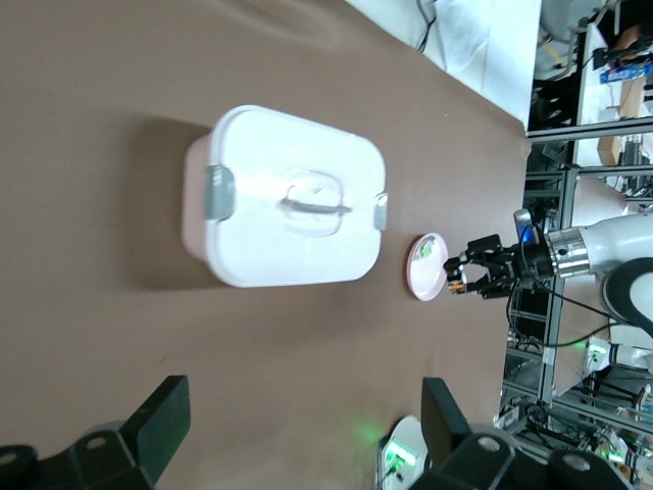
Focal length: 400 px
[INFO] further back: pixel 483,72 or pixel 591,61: pixel 591,61
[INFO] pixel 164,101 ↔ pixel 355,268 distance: 15.3 inches
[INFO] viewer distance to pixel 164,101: 22.5 inches
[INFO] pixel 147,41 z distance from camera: 21.6 inches
